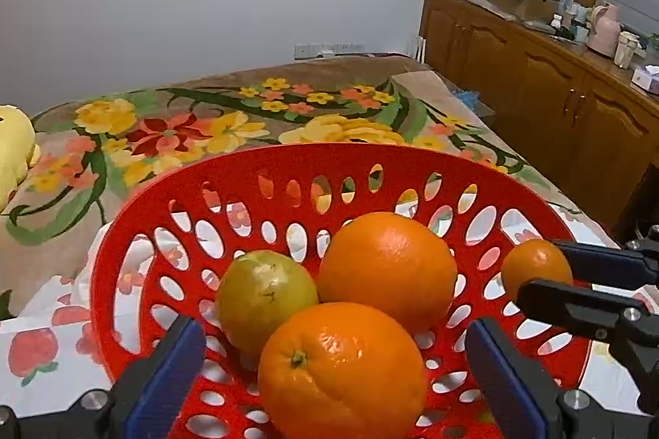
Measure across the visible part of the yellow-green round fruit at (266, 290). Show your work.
Actual span ≈ 5.7 cm
Endpoints: (225, 334), (295, 261)
Apparent span = √((295 − 225)² + (334 − 261)²) = 101 px
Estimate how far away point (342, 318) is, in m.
0.155
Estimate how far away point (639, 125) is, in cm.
97.6
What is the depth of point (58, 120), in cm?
88.2
